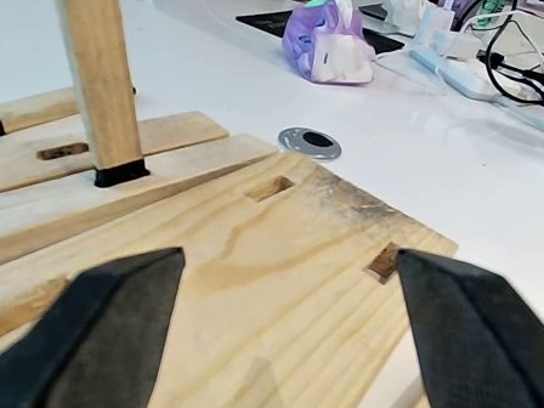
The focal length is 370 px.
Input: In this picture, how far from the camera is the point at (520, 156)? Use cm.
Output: Around 41.7 cm
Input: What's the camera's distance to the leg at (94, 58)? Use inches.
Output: Around 7.0 in
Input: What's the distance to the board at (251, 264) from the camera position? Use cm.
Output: Around 17.4 cm
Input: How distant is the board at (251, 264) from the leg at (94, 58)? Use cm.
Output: Around 11.7 cm
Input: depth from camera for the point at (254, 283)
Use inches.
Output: Around 6.5 in
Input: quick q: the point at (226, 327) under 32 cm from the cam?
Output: Yes
